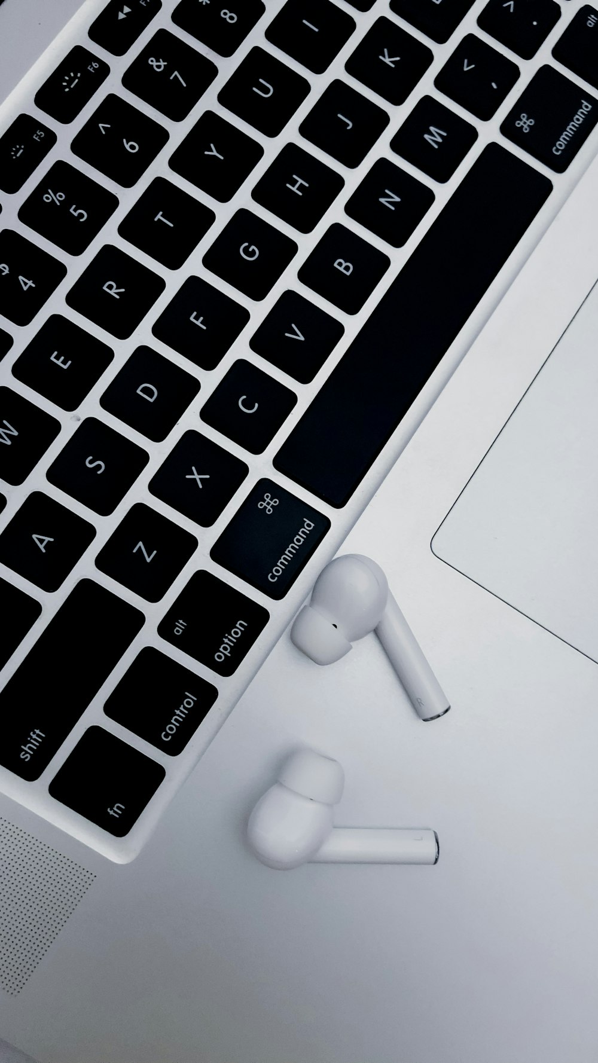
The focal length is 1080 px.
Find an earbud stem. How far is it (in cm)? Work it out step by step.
Position in the image: (411, 663)
Edge pixels: (388, 593), (436, 718)
Apparent size = sqrt((436 - 388)**2 + (718 - 593)**2) = 134 px
True size ~ 2.8 cm
Distance = focal length * true size / apparent size = 1080 * 2.8 / 134 = 22.6 cm
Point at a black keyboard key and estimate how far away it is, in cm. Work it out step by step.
Position in the image: (412, 325)
Edge pixels: (307, 488), (524, 162)
Apparent size = sqrt((524 - 307)**2 + (488 - 162)**2) = 392 px
True size ~ 8.4 cm
Distance = focal length * true size / apparent size = 1080 * 8.4 / 392 = 23.1 cm
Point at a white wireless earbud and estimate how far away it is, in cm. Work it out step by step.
Position in the image: (311, 824)
Edge pixels: (258, 803), (436, 858)
Apparent size = sqrt((436 - 258)**2 + (858 - 803)**2) = 186 px
True size ~ 3.7 cm
Distance = focal length * true size / apparent size = 1080 * 3.7 / 186 = 21.5 cm
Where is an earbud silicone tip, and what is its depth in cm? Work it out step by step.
Position in the image: (314, 776)
Edge pixels: (284, 764), (342, 789)
Apparent size = sqrt((342 - 284)**2 + (789 - 764)**2) = 63 px
True size ~ 1.3 cm
Distance = focal length * true size / apparent size = 1080 * 1.3 / 63 = 22.3 cm
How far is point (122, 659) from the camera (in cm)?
21.3
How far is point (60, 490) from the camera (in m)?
0.21
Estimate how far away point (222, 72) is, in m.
0.22
